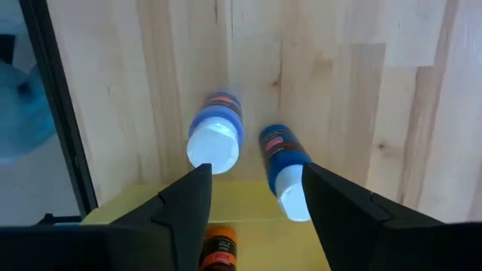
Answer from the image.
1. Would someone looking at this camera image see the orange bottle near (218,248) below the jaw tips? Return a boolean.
true
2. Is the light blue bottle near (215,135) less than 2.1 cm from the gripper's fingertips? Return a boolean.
false
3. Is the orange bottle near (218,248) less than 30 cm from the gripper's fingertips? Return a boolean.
true
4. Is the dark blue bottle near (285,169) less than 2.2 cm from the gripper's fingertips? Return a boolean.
false
